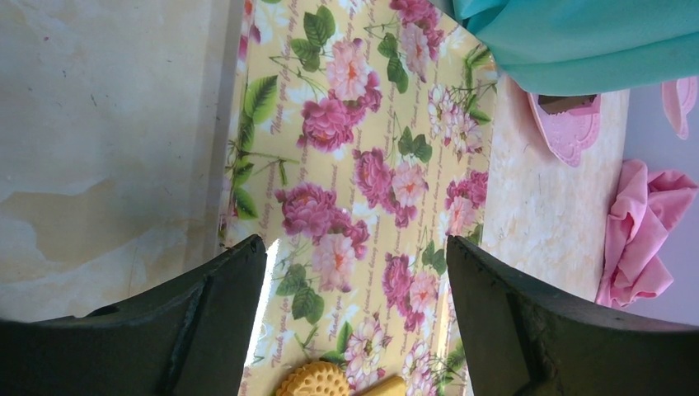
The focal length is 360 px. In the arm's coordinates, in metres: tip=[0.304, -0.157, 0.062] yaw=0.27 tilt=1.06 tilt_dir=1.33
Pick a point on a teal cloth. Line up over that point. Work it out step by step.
Teal cloth: at (574, 47)
Spot straight below the gripper: (297, 235)
Error right in the picture ≈ 0.131 m
Error up in the picture ≈ 0.106 m
Picture right, in the arm's axes = (cos(yaw), sin(yaw)) = (cos(0.27), sin(0.27)) = (0.964, 0.267)
Picture up, in the arm's axes = (-sin(yaw), cos(yaw)) = (-0.267, 0.964)
Move = error right × picture right + error up × picture up = 0.131 × (0.964, 0.267) + 0.106 × (-0.267, 0.964) = (0.098, 0.137) m
New position = tip + move = (0.304, -0.157) + (0.098, 0.137) = (0.402, -0.020) m
Length of the move = √(0.098² + 0.137²) = 0.168 m
Lined up to begin with (within 0.02 m)? 0.168 ≥ 0.02, so no
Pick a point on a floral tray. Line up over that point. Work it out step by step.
Floral tray: at (355, 183)
Spot straight below the gripper: (297, 235)
Error right in the picture ≈ 0.039 m
Error up in the picture ≈ 0.028 m
Picture right, in the arm's axes = (cos(yaw), sin(yaw)) = (cos(0.27), sin(0.27)) = (0.964, 0.267)
Picture up, in the arm's axes = (-sin(yaw), cos(yaw)) = (-0.267, 0.964)
Move = error right × picture right + error up × picture up = 0.039 × (0.964, 0.267) + 0.028 × (-0.267, 0.964) = (0.030, 0.037) m
New position = tip + move = (0.304, -0.157) + (0.030, 0.037) = (0.334, -0.120) m
Length of the move = √(0.030² + 0.037²) = 0.048 m
Lined up to begin with (within 0.02 m)? 0.048 ≥ 0.02, so no
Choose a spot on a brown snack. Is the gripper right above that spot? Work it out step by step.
Brown snack: at (319, 379)
Spot straight below the gripper: (297, 235)
Error right in the picture ≈ 0.009 m
Error up in the picture ≈ -0.075 m
Picture right, in the arm's axes = (cos(yaw), sin(yaw)) = (cos(0.27), sin(0.27)) = (0.964, 0.267)
Picture up, in the arm's axes = (-sin(yaw), cos(yaw)) = (-0.267, 0.964)
Move = error right × picture right + error up × picture up = 0.009 × (0.964, 0.267) + (-0.075) × (-0.267, 0.964) = (0.029, -0.070) m
New position = tip + move = (0.304, -0.157) + (0.029, -0.070) = (0.333, -0.227) m
Length of the move = √(0.029² + (-0.070)²) = 0.076 m
Lined up (within 0.02 m)? 0.076 ≥ 0.02, so no
